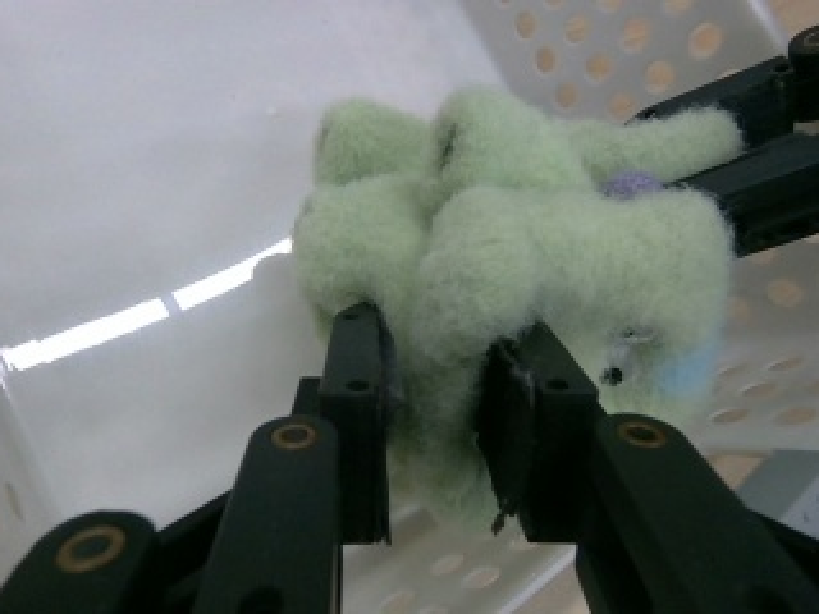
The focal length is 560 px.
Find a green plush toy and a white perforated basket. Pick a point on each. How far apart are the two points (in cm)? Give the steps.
Green plush toy: pixel (492, 221), depth ~ 8.5 cm
White perforated basket: pixel (83, 338), depth ~ 14.1 cm
Offset across the image ~ 9.6 cm
Depth offset = 14.1 - 8.5 = 5.6 cm
Straight-line distance = sqrt(offset across the image**2 + depth offset**2) = sqrt(9.6**2 + 5.6**2) = 11.1 cm
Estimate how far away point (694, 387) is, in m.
0.098
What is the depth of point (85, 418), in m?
0.137
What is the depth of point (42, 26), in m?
0.158
